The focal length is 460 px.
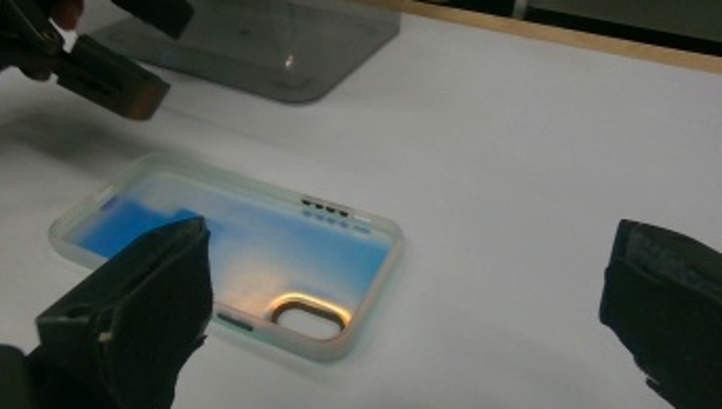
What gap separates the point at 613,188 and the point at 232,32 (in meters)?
0.24

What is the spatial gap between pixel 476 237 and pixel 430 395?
0.08 metres

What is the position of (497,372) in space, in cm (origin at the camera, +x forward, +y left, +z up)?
(16.3, -4.9, -6.0)

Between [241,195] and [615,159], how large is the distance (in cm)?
21.1

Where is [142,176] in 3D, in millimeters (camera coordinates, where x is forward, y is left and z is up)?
(244, 117, 15)

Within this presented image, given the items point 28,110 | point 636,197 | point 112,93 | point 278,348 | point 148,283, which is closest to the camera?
point 148,283

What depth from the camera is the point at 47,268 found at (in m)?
0.20

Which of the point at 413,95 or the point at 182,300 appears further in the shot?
the point at 413,95

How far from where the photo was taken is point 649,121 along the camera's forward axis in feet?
0.97

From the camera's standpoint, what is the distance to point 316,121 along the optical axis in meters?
0.29

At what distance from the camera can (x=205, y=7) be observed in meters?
0.28

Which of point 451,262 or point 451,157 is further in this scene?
point 451,157

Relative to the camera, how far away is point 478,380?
161mm

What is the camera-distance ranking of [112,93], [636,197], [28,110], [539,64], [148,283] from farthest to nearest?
[539,64], [28,110], [636,197], [112,93], [148,283]

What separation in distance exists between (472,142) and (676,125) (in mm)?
138

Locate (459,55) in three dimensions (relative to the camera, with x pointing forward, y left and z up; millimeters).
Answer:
(366, -78, 118)

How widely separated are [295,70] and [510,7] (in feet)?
5.17

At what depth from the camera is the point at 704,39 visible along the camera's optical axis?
1.45m

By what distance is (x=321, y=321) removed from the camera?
0.18 m

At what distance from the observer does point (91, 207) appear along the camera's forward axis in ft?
0.73

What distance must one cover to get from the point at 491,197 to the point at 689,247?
0.16 meters

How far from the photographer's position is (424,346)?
17.1 cm

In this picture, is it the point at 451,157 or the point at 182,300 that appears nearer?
the point at 182,300
